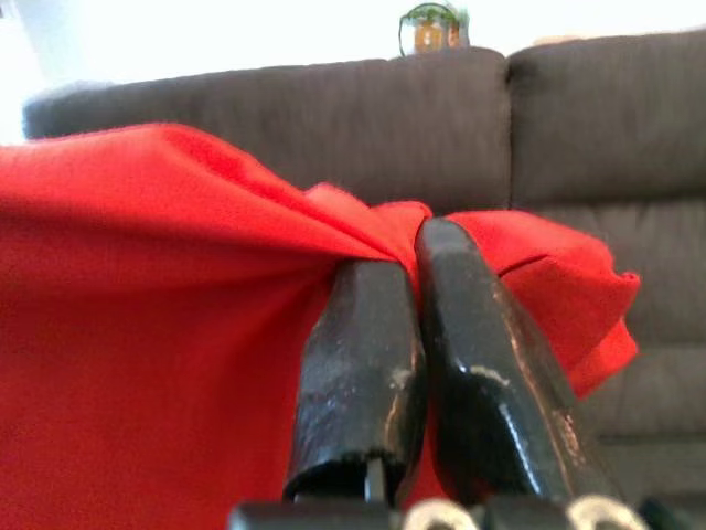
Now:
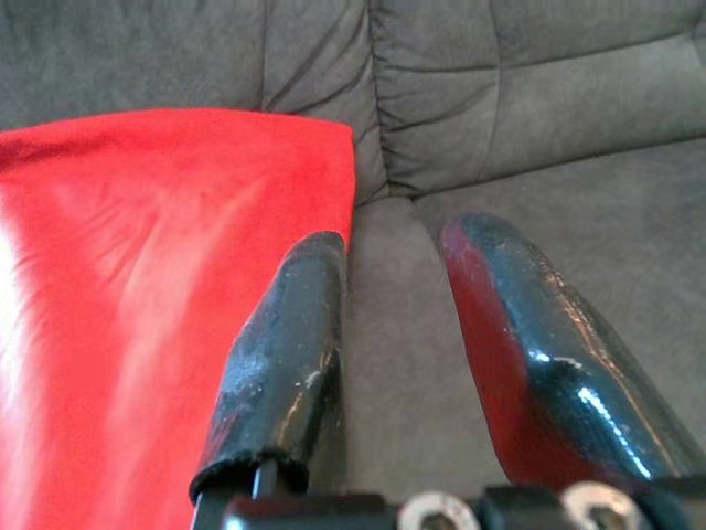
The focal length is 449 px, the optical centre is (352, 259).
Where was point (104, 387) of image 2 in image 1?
out of view
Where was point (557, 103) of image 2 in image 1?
[686, 384]
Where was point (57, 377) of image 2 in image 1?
out of view
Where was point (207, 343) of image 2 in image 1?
out of view
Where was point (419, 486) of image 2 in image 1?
out of view
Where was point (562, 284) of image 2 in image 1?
on the gripper
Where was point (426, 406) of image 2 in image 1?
out of view
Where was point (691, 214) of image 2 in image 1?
out of view
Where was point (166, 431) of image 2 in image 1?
out of view
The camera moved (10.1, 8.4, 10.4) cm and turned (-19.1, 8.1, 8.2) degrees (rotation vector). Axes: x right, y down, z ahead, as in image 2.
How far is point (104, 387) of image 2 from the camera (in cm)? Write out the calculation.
In image 1: out of view, so can't triangulate
Depth: about 27.1 cm
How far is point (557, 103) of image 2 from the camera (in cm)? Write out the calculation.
In image 1: (686, 384)
Lens distortion: small
With the camera's turn undone = (686, 384) rotated by (19.1, -8.1, -8.2) degrees = (594, 188)
Parallax in y = 188 - 103 = 85 px
Pixels from centre = 188 - 259 = -71 px
Depth = (focal length * move down - pixels from centre * move ahead) / parallax = (449 * 8.4 - (-71) * 10.4) / 85 = (3771.6 - (-738.4)) / 85 = 4510 / 85 = 53.1 cm
